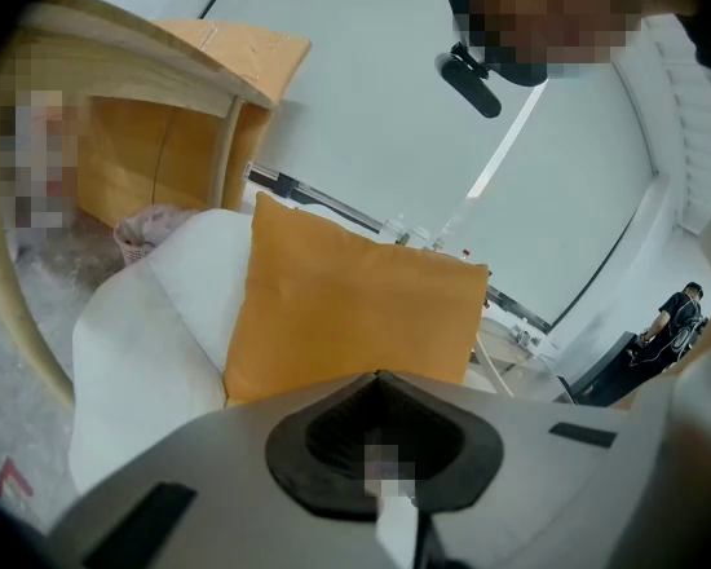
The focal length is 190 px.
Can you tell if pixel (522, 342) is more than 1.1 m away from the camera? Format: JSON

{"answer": false}

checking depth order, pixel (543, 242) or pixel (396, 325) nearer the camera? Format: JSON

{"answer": "pixel (396, 325)"}

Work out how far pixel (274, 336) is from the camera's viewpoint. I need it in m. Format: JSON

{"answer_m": 0.274}

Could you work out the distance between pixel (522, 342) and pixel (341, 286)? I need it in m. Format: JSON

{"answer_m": 0.816}

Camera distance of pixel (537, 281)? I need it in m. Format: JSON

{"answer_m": 1.104}

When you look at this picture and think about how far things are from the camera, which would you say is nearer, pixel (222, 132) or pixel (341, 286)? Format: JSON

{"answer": "pixel (341, 286)"}

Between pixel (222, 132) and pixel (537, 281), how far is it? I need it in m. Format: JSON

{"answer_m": 1.908}

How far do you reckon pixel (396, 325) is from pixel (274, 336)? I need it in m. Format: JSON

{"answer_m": 0.185}

